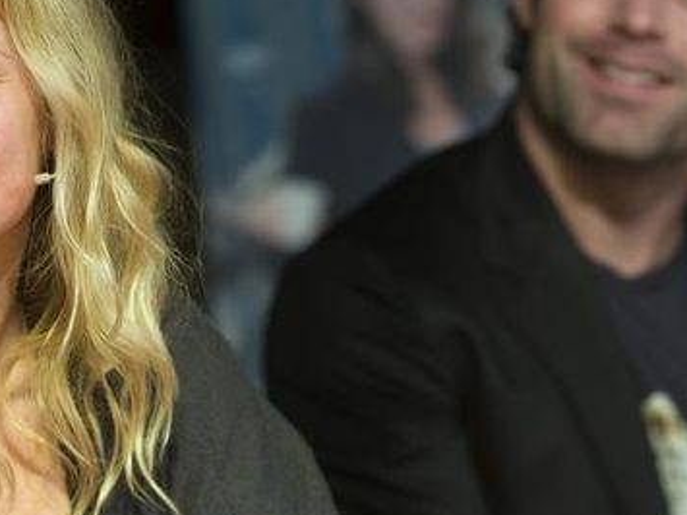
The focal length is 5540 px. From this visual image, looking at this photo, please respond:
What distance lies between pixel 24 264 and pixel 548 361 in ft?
4.67

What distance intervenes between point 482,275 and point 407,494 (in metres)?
0.42

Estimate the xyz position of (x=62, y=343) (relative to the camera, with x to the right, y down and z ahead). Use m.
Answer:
(-0.31, 0.09, 6.04)

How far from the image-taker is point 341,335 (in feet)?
24.4

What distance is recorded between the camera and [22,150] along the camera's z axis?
19.0 ft

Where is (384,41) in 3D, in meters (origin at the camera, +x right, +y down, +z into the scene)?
(0.08, -0.41, 10.57)

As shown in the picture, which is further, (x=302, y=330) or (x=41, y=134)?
(x=302, y=330)

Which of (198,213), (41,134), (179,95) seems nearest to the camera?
(41,134)

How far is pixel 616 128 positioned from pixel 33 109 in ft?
6.51

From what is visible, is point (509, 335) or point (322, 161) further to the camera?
point (322, 161)

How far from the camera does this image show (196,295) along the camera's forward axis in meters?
6.76

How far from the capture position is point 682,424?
7576 millimetres

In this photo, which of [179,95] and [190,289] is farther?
[179,95]

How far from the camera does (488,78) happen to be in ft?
34.3

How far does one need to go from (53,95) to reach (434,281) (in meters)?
1.72

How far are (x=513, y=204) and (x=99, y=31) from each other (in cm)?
175

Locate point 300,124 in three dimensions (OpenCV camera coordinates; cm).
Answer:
(-8, -26, 1071)

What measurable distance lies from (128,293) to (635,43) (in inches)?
68.2

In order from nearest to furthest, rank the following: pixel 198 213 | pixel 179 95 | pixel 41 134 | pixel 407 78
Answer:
pixel 41 134 < pixel 198 213 < pixel 407 78 < pixel 179 95

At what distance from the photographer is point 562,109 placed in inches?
303

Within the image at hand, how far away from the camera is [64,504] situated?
5.99 metres

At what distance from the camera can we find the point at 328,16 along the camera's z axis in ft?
34.9

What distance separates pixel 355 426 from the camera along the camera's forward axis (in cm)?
739
